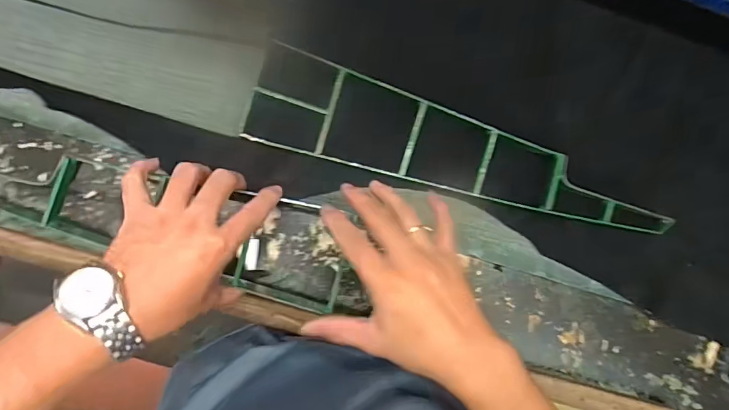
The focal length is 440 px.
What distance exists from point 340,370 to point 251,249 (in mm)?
208

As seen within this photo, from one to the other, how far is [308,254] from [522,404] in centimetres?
27.9

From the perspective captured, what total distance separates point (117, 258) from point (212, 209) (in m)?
0.074

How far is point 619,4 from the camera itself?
1.698 ft

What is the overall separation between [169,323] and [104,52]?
0.325 metres

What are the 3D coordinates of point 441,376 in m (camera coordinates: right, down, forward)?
(0.057, 0.127, 0.329)

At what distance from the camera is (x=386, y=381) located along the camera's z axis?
362 mm

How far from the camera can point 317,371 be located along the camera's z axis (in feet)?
1.141

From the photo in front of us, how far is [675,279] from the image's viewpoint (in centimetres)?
55.6

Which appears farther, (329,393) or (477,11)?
(477,11)

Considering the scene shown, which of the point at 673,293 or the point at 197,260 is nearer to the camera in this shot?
the point at 197,260

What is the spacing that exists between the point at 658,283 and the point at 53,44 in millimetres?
760

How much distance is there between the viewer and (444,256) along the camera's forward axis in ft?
1.193

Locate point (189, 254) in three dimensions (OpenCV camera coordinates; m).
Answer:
(-0.128, 0.037, 0.324)

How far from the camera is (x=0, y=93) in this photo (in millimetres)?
462

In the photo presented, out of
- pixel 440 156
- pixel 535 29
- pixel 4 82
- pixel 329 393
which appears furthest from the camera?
pixel 440 156

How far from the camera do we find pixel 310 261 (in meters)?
0.522

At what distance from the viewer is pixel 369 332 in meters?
0.352

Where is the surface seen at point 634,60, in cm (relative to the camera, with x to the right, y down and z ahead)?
(32.5, -17.4, 53.3)

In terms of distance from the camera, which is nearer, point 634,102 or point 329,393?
point 329,393

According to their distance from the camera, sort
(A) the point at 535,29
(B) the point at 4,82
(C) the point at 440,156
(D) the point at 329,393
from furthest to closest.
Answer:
1. (C) the point at 440,156
2. (A) the point at 535,29
3. (B) the point at 4,82
4. (D) the point at 329,393

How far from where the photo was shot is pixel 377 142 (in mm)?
563

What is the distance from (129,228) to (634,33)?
1.849ft
